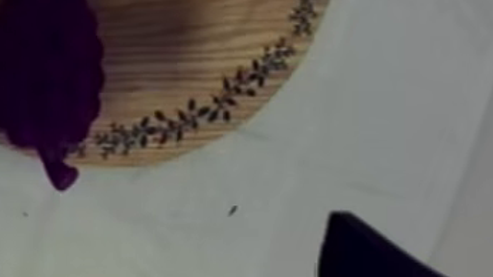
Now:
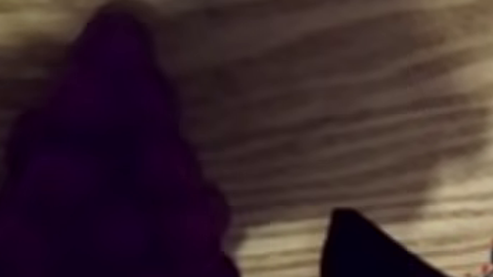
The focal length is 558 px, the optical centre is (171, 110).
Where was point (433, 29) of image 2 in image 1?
out of view
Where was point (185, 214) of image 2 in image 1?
[85, 7]
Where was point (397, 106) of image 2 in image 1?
[166, 0]
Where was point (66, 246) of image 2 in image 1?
[43, 11]
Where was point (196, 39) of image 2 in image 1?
out of view
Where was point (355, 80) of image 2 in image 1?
out of view
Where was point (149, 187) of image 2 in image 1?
out of view
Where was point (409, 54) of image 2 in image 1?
out of view
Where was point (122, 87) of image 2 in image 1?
out of view
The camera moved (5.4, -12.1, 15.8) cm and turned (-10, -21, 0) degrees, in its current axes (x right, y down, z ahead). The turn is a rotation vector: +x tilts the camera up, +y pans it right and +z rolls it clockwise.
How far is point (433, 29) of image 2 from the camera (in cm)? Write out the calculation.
In image 1: out of view, so can't triangulate
Estimated depth ≈ 12.8 cm
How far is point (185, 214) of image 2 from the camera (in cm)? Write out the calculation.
In image 1: (85, 7)
Lens distortion: small
Without the rotation = (85, 7) rotated by (10, 21, 0) degrees = (293, -101)
Shift in y = -101 - 214 = -315 px
Pixels from centre = -101 - 110 = -211 px
Depth = (focal length × move down - pixels from centre × move ahead) / shift = (558 × (-12.1) - (-211) × 15.8) / (-315) = (-6751.8 - (-3333.8)) / (-315) = -3418 / (-315) = 10.9 cm
